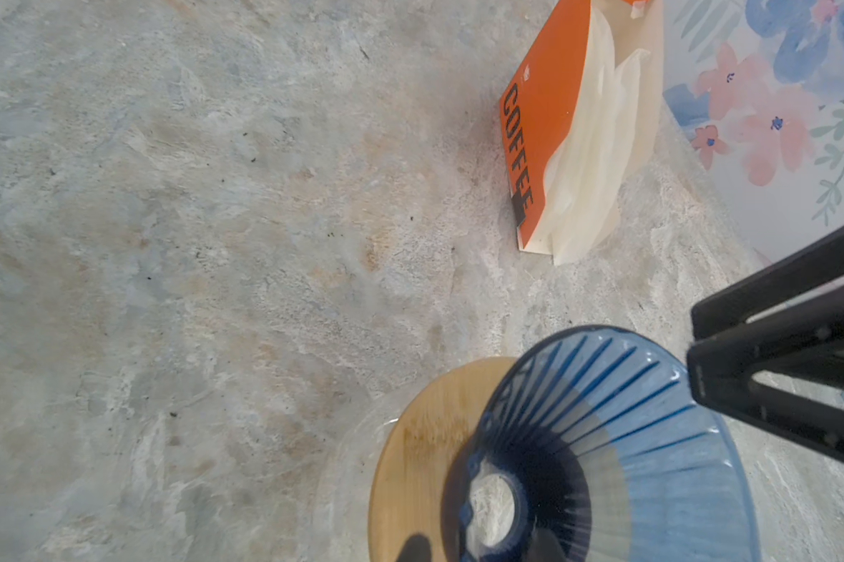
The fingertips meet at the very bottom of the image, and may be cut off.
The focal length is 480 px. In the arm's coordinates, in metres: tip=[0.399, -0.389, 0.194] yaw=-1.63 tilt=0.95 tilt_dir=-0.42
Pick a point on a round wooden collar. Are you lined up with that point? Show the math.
Round wooden collar: pixel (414, 474)
Spot straight below the gripper: (384, 539)
Gap right in the image: about 0.008 m
Gap up in the image: about 0.017 m
Image right, in the arm's axes = (cos(yaw), sin(yaw)) = (cos(-1.63), sin(-1.63)) = (-0.059, -0.998)
Image up, in the arm's axes = (-sin(yaw), cos(yaw)) = (0.998, -0.059)
Move = gap right * image right + gap up * image up = 0.008 * (-0.059, -0.998) + 0.017 * (0.998, -0.059) = (0.016, -0.009) m
Target = tip + move = (0.399, -0.389) + (0.016, -0.009) = (0.415, -0.398) m
Length of the move = sqrt(0.016^2 + (-0.009)^2) = 0.018 m
Lined up (within 0.02 m)? 0.018 < 0.02, so yes
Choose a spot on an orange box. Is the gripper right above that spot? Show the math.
Orange box: pixel (541, 116)
Spot straight below the gripper: (384, 539)
Gap right in the image: about 0.108 m
Gap up in the image: about 0.235 m
Image right, in the arm's axes = (cos(yaw), sin(yaw)) = (cos(-1.63), sin(-1.63)) = (-0.059, -0.998)
Image up, in the arm's axes = (-sin(yaw), cos(yaw)) = (0.998, -0.059)
Move = gap right * image right + gap up * image up = 0.108 * (-0.059, -0.998) + 0.235 * (0.998, -0.059) = (0.228, -0.122) m
Target = tip + move = (0.399, -0.389) + (0.228, -0.122) = (0.627, -0.511) m
Length of the move = sqrt(0.228^2 + (-0.122)^2) = 0.259 m
Lined up (within 0.02 m)? 0.259 >= 0.02, so no
